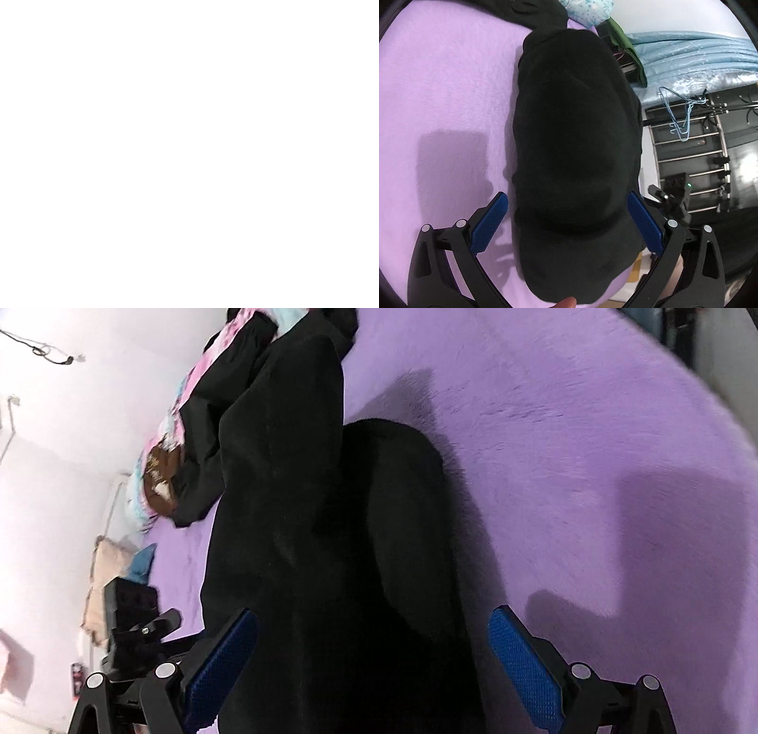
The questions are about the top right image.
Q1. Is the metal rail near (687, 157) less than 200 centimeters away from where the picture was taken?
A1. yes

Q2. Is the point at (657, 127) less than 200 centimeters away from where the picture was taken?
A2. yes

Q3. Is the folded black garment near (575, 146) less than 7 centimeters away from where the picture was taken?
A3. no

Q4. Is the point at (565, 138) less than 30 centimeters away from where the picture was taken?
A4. yes

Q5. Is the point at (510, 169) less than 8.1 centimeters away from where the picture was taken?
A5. no

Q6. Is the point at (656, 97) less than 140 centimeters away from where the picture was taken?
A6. yes

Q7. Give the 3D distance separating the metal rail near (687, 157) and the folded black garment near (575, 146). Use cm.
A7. 105.6 centimeters

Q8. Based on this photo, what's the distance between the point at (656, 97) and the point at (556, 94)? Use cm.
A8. 87.3 centimeters

